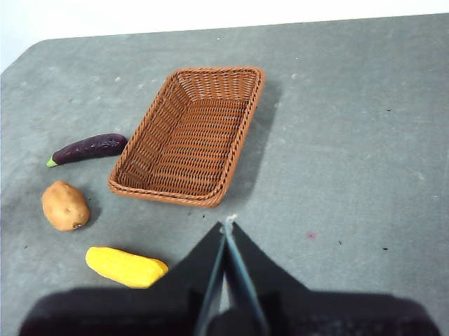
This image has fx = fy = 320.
The distance from the fingertips to the basket located at (242, 129) is 35.6 centimetres.
The distance separating the potato located at (65, 204) from the fingertips is 43.3 centimetres.
